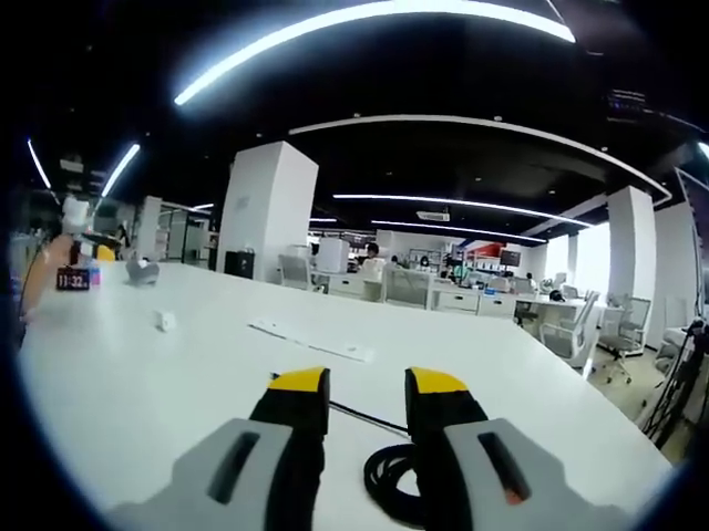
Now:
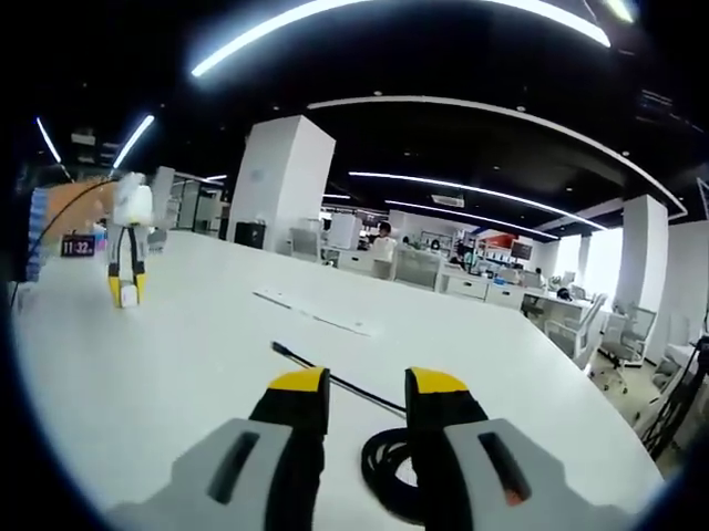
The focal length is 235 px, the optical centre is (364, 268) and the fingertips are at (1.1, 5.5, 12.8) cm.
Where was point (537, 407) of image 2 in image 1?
[533, 412]
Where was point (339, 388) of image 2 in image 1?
[337, 412]
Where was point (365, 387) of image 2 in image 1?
[362, 410]
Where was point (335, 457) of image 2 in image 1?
[339, 475]
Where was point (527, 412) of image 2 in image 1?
[525, 415]
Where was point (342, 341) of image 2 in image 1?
[337, 367]
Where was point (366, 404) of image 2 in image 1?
[364, 425]
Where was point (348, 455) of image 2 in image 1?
[351, 474]
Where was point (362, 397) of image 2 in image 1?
[360, 419]
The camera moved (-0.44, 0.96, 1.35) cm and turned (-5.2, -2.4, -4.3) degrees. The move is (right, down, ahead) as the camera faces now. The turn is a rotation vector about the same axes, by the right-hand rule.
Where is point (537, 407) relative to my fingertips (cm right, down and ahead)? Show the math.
Match in image 1: (533, 412)
Lens distortion: too large to triangulate
Depth by eye: about 20.4 cm
Right of the camera: about 22.9 cm
Down from the camera: about 18.4 cm
From the fingertips = (right, down, depth) - fingertips = (22.9, 18.4, 20.4) - (1.1, 5.5, 12.8) = (21.8, 12.9, 7.6) cm
Would the fingertips close on that exact spot? no
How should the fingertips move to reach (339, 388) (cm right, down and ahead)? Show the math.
Match in image 1: (337, 412)
Lens distortion: too large to triangulate
Depth by eye: about 23.3 cm
Right of the camera: about -2.8 cm
Down from the camera: about 13.2 cm
From the fingertips = (right, down, depth) - fingertips = (-2.8, 13.2, 23.3) - (1.1, 5.5, 12.8) = (-3.9, 7.7, 10.5) cm
Would the fingertips close on that exact spot? no
